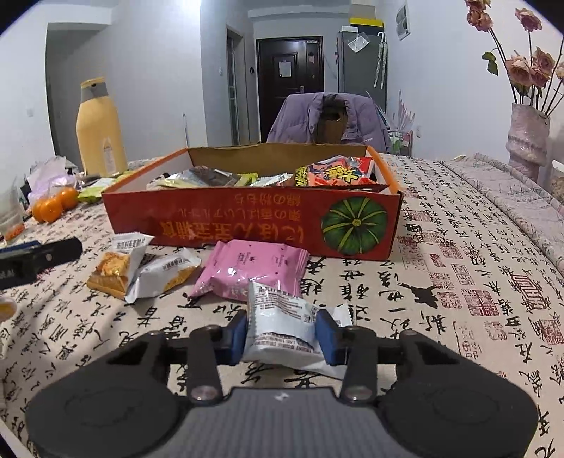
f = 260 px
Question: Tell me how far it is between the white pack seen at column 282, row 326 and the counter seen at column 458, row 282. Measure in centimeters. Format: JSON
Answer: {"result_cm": 19}

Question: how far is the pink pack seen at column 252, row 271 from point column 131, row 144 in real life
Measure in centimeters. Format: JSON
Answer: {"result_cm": 341}

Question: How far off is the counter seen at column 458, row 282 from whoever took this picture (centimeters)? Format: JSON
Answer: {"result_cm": 21}

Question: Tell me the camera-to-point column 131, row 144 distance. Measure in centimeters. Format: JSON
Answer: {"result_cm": 268}

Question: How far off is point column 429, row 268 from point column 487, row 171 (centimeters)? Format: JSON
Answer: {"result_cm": 57}

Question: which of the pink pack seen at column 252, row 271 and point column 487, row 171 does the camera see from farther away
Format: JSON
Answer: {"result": "point column 487, row 171"}

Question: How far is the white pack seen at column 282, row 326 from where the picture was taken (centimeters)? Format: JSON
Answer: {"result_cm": 13}

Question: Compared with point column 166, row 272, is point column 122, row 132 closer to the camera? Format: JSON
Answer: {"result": false}

